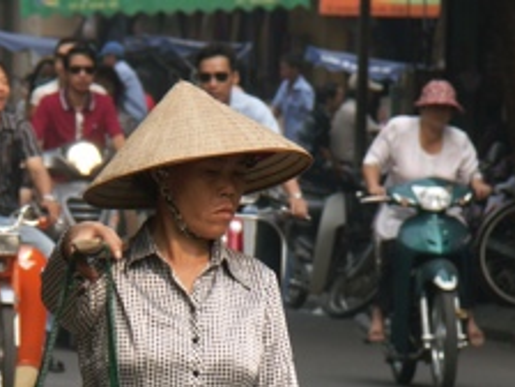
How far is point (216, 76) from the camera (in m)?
25.242
